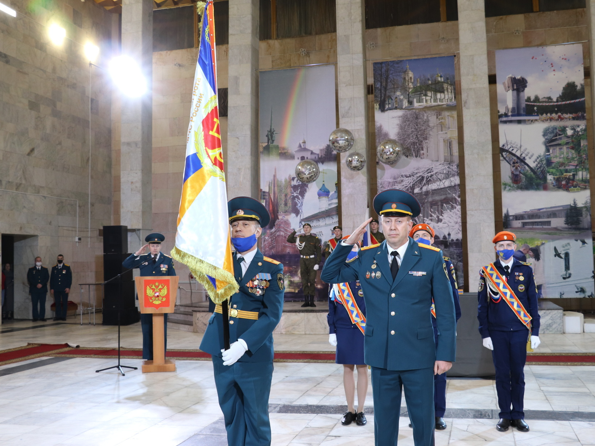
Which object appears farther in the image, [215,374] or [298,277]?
[298,277]

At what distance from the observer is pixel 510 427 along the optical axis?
4923 millimetres

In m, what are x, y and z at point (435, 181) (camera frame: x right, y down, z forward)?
(3.56, -1.07, 14.39)

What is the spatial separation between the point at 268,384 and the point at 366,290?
0.82 metres

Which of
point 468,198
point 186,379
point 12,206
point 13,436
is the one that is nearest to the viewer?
point 13,436

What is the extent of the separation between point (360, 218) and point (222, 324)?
978 cm

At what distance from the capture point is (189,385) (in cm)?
696

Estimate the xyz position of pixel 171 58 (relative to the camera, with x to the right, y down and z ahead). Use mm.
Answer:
(-4175, -5456, 18516)

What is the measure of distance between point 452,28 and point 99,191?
1226cm

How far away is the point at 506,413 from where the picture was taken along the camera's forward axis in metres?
4.87

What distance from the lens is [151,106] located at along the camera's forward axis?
15.3 m

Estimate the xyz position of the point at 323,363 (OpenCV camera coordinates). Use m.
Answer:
(0.38, 2.07, 8.25)

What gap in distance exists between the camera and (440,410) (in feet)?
16.3

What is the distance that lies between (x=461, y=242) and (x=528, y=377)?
24.4 feet

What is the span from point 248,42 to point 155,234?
7698 millimetres

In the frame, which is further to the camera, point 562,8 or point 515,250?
point 562,8

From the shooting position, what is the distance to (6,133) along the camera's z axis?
14815mm

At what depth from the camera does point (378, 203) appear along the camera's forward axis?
134 inches

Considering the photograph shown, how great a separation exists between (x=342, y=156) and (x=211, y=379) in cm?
747

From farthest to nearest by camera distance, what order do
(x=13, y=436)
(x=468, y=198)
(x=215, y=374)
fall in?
(x=468, y=198), (x=13, y=436), (x=215, y=374)

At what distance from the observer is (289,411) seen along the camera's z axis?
5.63 m

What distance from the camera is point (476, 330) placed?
23.1ft
